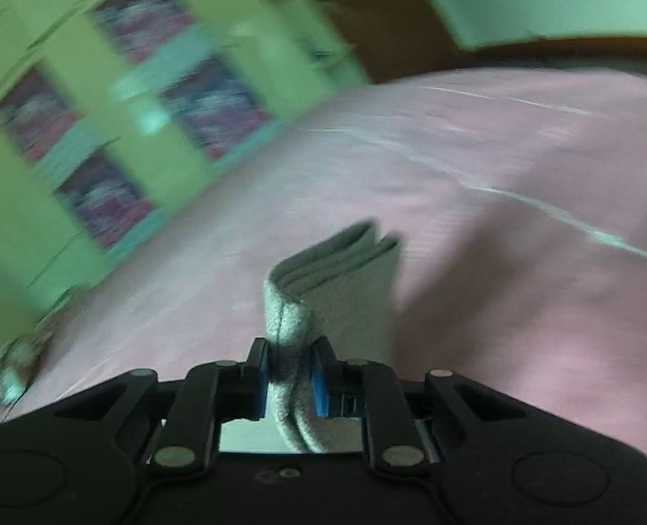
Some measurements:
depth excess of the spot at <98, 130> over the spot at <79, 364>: 916 mm
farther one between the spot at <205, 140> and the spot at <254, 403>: the spot at <205, 140>
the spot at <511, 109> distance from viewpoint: 400 mm
